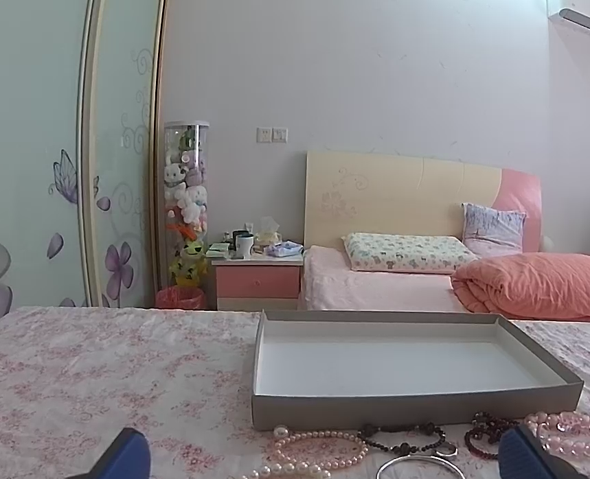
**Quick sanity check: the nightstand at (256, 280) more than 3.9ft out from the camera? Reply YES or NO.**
YES

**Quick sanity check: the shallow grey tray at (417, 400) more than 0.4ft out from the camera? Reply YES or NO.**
YES

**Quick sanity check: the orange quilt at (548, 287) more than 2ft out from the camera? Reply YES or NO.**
YES

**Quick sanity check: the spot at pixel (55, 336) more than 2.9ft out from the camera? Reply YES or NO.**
NO

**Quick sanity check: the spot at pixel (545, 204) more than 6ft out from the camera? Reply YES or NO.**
YES

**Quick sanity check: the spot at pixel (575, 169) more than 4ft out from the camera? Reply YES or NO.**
YES

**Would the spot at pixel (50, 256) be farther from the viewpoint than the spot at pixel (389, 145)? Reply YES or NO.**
NO

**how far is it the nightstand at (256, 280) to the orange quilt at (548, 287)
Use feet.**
around 4.6ft

